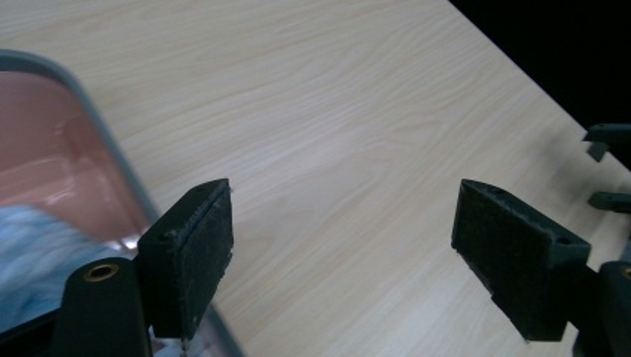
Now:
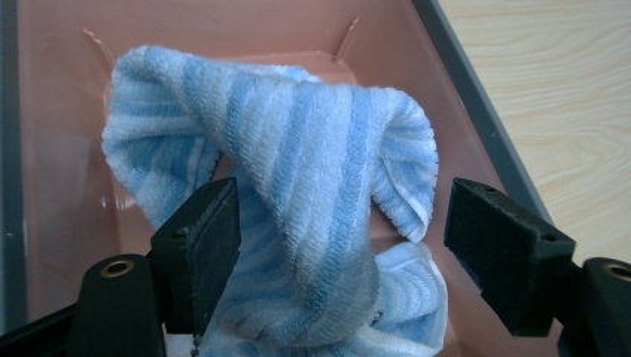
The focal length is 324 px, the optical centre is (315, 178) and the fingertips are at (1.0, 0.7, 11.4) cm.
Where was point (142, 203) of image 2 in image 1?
out of view
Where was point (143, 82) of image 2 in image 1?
out of view
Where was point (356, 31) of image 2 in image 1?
[71, 131]
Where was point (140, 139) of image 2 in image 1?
out of view
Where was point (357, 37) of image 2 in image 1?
[79, 136]
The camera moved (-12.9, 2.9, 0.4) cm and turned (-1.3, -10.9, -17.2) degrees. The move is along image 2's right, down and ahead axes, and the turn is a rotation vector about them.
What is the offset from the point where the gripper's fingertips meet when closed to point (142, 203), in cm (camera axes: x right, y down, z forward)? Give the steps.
Same point in image 1: out of view, so can't triangulate
Estimated depth ≈ 15.0 cm
Right of the camera = (x − centre x) × depth / focal length = (142 − 315) × 15.0 / 324 = -8.0 cm
Down from the camera = (y − centre y) × depth / focal length = (203 − 178) × 15.0 / 324 = 1.2 cm
From the fingertips = (right, down, depth) − fingertips = (-8.0, 1.2, 15.0) − (1.0, 0.7, 11.4) = (-9.0, 0.5, 3.6) cm
Between the fingers? no
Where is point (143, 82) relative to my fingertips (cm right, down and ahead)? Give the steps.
Same point in image 1: out of view, so can't triangulate
Estimated depth ≈ 12.7 cm
Right of the camera = (x − centre x) × depth / focal length = (143 − 315) × 12.7 / 324 = -6.7 cm
Down from the camera = (y − centre y) × depth / focal length = (82 − 178) × 12.7 / 324 = -3.8 cm
From the fingertips = (right, down, depth) − fingertips = (-6.7, -3.8, 12.7) − (1.0, 0.7, 11.4) = (-7.7, -4.5, 1.3) cm
Between the fingers? no
